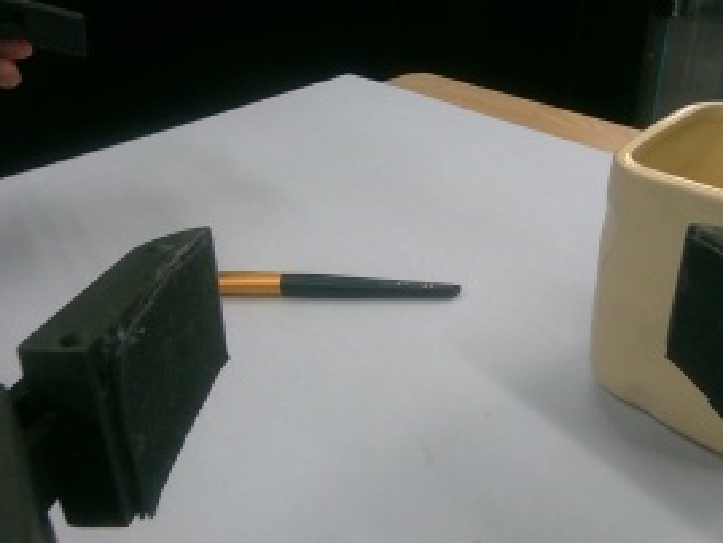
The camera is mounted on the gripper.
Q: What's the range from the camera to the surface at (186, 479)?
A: 250 millimetres
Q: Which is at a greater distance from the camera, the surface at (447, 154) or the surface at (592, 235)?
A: The surface at (447, 154)
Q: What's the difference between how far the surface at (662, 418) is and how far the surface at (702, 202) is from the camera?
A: 53 millimetres
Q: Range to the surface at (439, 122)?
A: 550 millimetres
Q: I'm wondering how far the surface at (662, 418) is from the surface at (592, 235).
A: 159 millimetres
